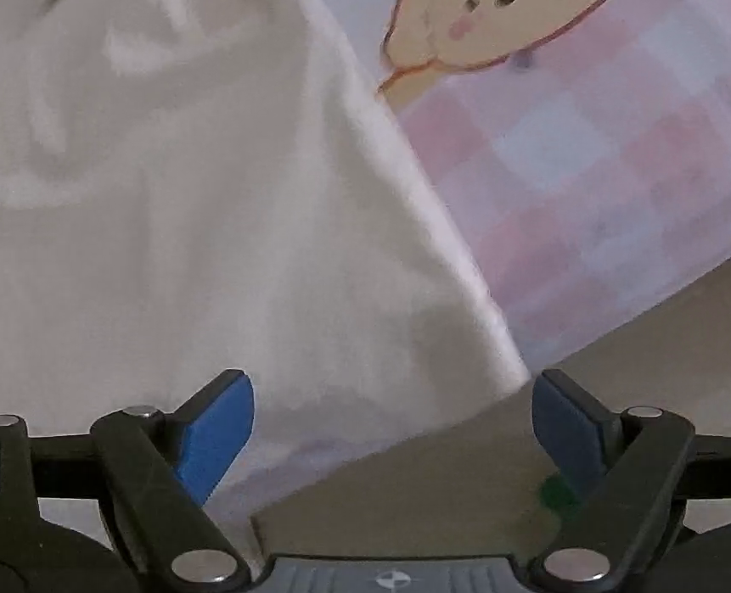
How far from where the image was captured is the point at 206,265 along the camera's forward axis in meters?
0.215

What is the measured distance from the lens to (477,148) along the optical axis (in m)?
0.181

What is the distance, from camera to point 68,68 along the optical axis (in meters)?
0.319

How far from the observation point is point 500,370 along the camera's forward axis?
6.26 inches

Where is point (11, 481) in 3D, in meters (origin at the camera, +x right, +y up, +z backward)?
(-0.045, -0.024, -0.069)

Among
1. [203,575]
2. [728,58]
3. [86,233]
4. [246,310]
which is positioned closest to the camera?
[203,575]

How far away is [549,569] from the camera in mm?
58

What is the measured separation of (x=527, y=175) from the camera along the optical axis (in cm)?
17.1

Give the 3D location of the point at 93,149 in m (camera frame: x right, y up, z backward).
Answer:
(-0.130, 0.067, -0.276)

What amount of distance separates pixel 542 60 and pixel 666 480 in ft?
0.464

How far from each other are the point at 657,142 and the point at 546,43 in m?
0.049

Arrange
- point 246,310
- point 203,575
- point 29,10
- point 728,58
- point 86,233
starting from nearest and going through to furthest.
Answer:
point 203,575, point 728,58, point 246,310, point 86,233, point 29,10

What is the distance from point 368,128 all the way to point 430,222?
38mm

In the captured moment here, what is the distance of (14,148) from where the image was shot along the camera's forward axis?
0.330 metres

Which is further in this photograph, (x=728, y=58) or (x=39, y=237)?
(x=39, y=237)

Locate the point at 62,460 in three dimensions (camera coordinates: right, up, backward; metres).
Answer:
(-0.045, -0.025, -0.084)

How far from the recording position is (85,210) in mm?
267

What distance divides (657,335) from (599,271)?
765 mm

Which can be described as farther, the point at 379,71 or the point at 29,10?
the point at 29,10

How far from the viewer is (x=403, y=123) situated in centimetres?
19.7

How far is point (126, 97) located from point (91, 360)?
123mm

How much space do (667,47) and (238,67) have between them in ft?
0.536
